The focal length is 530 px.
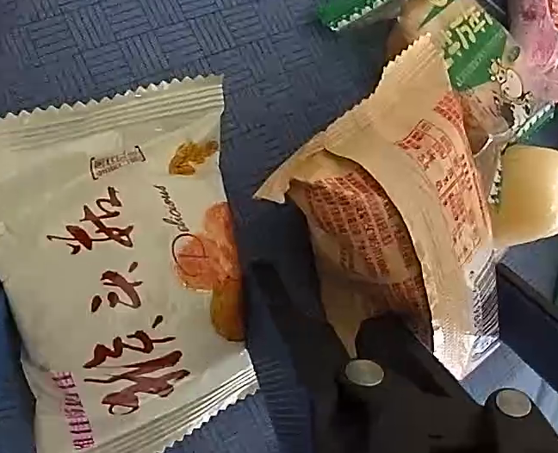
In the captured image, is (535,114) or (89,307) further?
(535,114)

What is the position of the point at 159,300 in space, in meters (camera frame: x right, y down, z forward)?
(-0.026, 0.017, 0.114)

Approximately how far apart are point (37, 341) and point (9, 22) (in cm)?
7.9

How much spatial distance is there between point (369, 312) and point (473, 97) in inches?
2.74

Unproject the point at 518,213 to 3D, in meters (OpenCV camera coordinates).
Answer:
(0.077, -0.001, 0.156)

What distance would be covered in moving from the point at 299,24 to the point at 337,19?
12 millimetres

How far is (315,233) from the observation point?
5.14 inches

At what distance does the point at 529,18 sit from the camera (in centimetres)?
17.5

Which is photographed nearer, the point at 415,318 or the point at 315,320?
the point at 315,320

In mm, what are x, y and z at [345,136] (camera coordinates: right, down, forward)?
(15, -19, 116)

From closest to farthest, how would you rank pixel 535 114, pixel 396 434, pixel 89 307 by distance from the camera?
pixel 396 434, pixel 89 307, pixel 535 114

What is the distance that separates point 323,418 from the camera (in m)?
0.082

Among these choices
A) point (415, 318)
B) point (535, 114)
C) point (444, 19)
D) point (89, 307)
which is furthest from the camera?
point (535, 114)

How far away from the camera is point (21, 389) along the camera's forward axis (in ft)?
0.380

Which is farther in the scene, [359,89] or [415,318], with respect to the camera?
[359,89]

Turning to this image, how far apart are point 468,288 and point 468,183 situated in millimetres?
27

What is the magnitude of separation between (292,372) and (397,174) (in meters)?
0.049

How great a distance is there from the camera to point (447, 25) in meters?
0.151

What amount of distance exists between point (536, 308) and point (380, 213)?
6.7 centimetres

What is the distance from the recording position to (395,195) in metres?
0.115

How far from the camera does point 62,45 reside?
0.389 ft

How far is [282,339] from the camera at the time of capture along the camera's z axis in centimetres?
10.1

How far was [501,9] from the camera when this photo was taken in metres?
0.198
